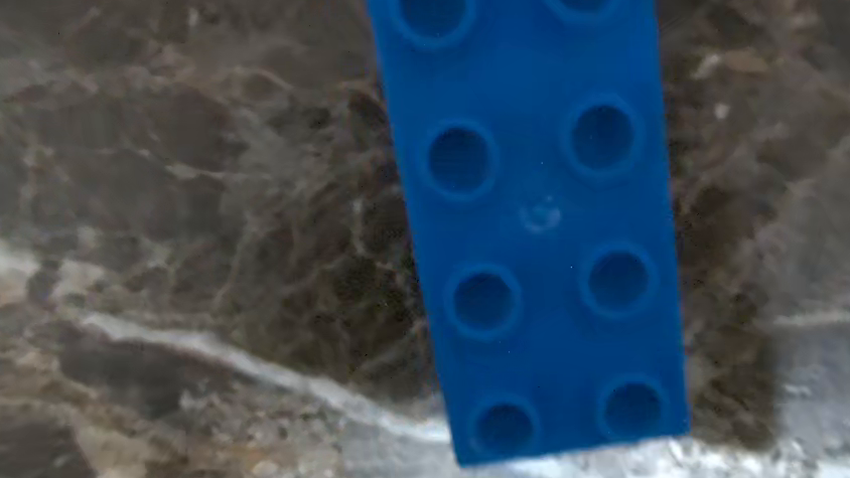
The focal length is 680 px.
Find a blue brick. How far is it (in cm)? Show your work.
Position in the image: (515, 23)
Edge pixels: (406, 200), (666, 160)
Span in pixels = √((666 - 406)² + (200 - 160)²) = 263 px
Physical span ≈ 3.2 cm
Distance = focal length · physical span / span in pixels = 680 · 3.2 / 263 = 8.3 cm
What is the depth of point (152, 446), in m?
0.110
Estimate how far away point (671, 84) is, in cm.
9.7
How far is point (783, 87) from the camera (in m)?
0.097
